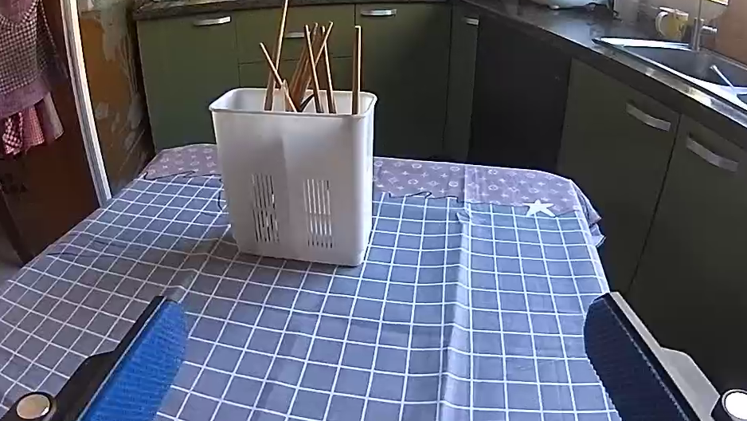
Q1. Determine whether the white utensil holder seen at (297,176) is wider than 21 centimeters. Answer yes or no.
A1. No.

